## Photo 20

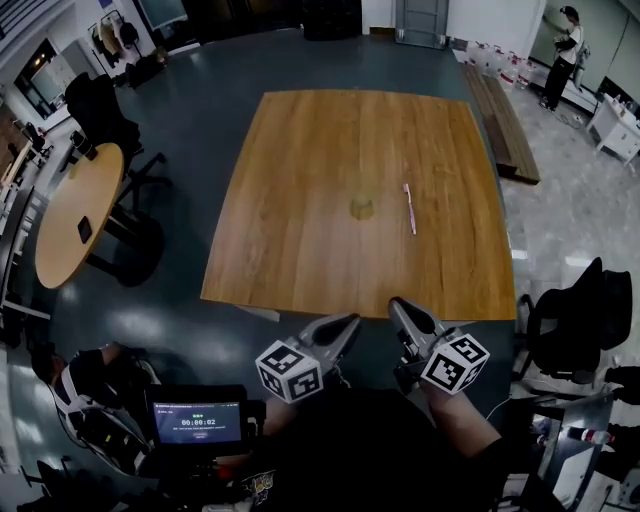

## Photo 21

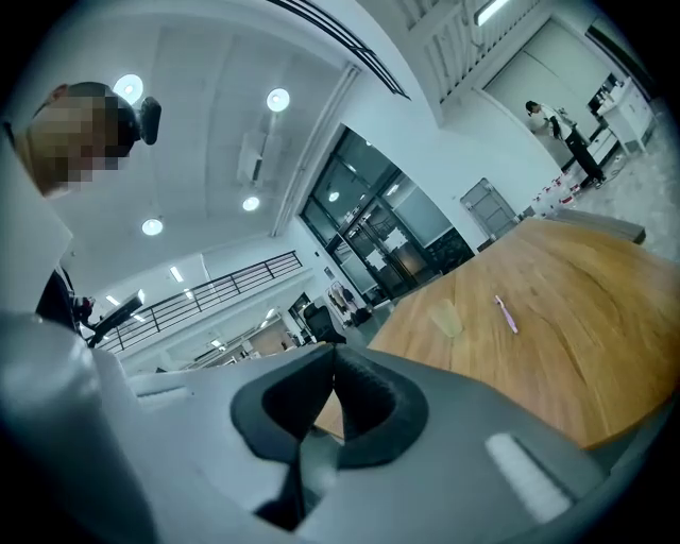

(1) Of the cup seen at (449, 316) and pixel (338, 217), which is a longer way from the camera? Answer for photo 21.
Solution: Pixel (338, 217)
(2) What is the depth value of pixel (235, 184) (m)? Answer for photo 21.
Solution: 3.9 m
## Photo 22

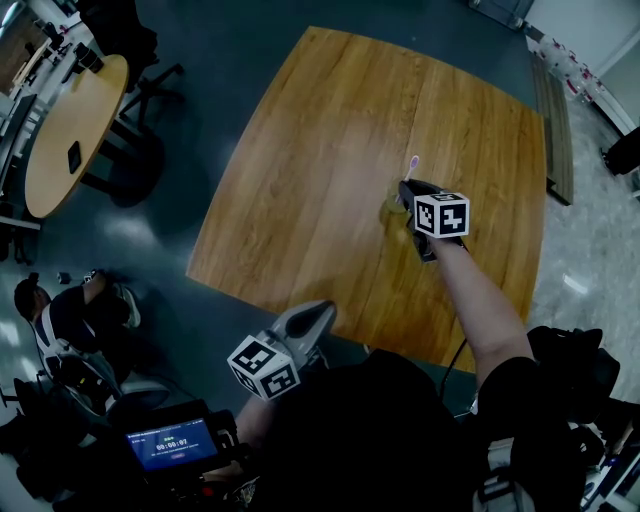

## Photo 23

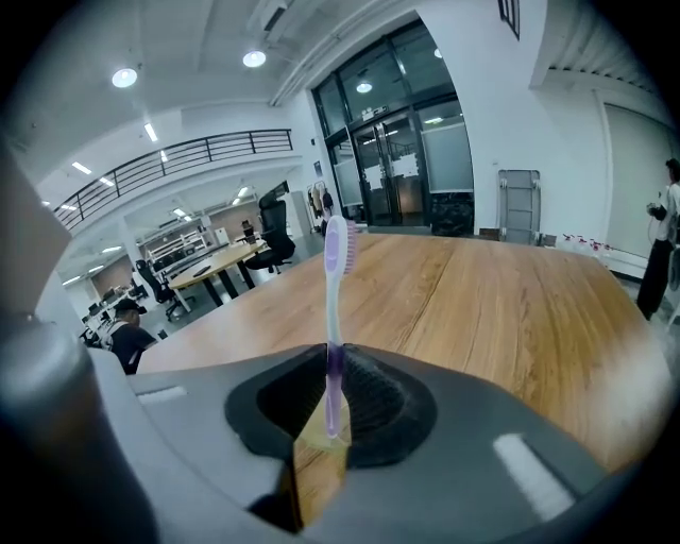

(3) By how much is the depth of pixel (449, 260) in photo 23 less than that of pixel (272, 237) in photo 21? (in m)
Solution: 5.4 m
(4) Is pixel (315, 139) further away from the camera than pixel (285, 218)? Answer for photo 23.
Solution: Yes
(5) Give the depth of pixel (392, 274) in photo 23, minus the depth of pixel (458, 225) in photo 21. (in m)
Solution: -2.1 m
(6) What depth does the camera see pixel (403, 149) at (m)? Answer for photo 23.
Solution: 2.5 m
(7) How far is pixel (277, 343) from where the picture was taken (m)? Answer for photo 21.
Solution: 6.7 m
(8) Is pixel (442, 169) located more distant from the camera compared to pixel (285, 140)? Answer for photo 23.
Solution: No
